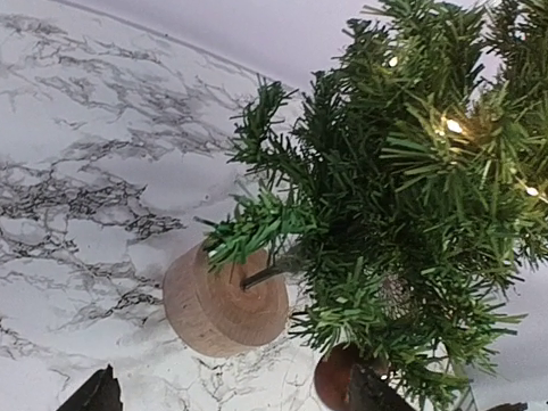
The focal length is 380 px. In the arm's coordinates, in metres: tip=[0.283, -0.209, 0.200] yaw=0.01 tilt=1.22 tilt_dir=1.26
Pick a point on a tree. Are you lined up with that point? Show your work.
Tree: pixel (423, 179)
Where the gripper would land if lowered vertically: (46, 409)
Error right in the image ≈ 0.084 m
Error up in the image ≈ 0.089 m
Image right, in the arm's axes = (cos(yaw), sin(yaw)) = (cos(0.01), sin(0.01)) = (1.000, 0.010)
Image up, in the arm's axes = (-sin(yaw), cos(yaw)) = (-0.010, 1.000)
Move = error right × image right + error up × image up = 0.084 × (1.000, 0.010) + 0.089 × (-0.010, 1.000) = (0.083, 0.090) m
Target = tip + move = (0.283, -0.209) + (0.083, 0.090) = (0.366, -0.119) m
Length of the move = √(0.083² + 0.090²) = 0.122 m
Lined up (within 0.02 m)? 0.122 ≥ 0.02, so no
